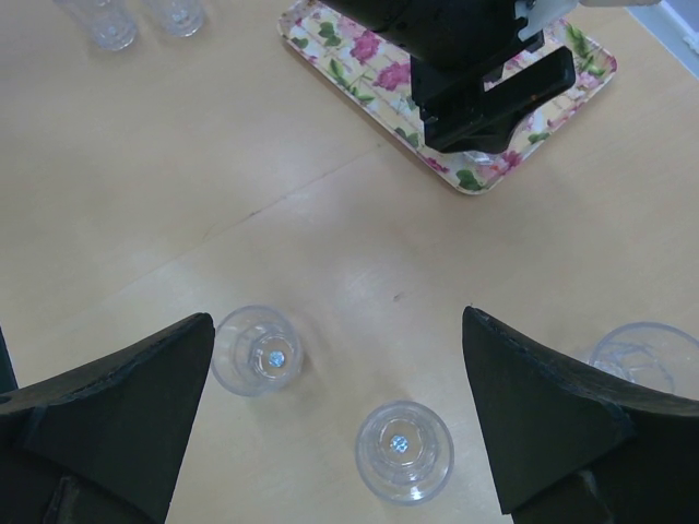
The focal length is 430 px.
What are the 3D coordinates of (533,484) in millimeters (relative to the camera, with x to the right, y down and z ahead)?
(39, 47, 92)

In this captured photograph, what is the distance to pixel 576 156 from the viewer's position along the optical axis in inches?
15.91

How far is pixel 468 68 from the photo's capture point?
261 millimetres

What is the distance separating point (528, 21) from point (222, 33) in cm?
36.8

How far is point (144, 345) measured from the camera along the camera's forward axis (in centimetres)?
11.0

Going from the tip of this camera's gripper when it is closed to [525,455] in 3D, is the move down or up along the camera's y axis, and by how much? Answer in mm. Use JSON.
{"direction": "down", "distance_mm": 23}

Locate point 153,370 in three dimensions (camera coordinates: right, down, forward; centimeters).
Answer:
(-4.8, 2.6, 10.4)

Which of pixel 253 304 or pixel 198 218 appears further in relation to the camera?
pixel 198 218

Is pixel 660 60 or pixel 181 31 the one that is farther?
pixel 181 31

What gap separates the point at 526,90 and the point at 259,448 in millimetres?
325

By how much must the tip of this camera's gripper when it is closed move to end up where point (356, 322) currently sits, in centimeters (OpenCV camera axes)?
(0.9, 3.1, 22.6)

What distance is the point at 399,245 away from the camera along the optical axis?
1.287 feet

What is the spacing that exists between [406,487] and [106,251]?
34.5cm

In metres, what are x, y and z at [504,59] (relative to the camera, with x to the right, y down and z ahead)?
(0.088, -0.119, 0.248)

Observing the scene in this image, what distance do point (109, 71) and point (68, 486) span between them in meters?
0.527

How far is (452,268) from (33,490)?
0.347 meters

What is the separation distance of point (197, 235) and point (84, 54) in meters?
0.276

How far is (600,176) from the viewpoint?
1.301 ft

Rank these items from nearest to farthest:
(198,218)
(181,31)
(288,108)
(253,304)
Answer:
(253,304), (198,218), (288,108), (181,31)

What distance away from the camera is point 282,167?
0.425 metres

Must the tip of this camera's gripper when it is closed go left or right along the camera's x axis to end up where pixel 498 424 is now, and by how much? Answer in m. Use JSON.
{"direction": "right", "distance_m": 0.044}

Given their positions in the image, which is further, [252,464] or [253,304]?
[253,304]

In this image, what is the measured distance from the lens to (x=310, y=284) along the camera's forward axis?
0.388 m

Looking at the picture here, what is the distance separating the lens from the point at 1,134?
463 mm

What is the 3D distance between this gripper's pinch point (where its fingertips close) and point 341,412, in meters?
0.229

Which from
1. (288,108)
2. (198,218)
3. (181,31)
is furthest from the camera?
(181,31)

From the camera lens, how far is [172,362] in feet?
0.376
